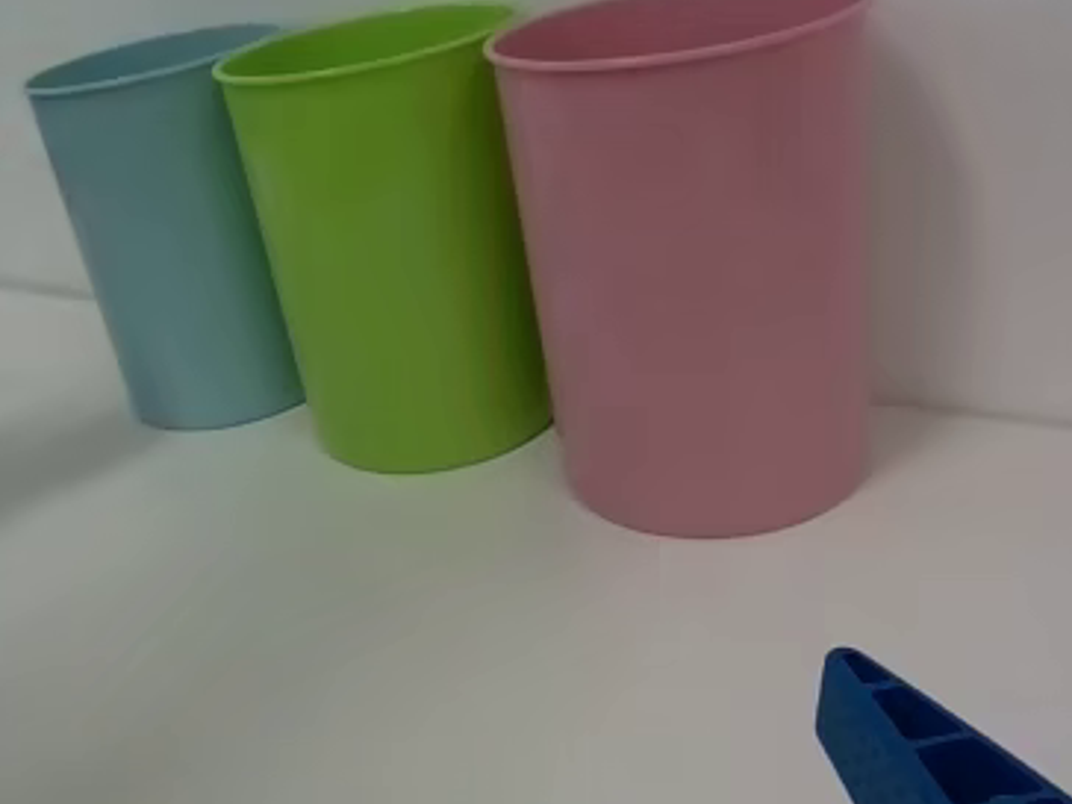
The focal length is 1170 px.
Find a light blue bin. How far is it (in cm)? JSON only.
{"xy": [184, 231], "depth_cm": 65.1}
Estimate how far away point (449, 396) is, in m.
0.59
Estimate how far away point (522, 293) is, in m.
0.59
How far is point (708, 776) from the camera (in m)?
0.40
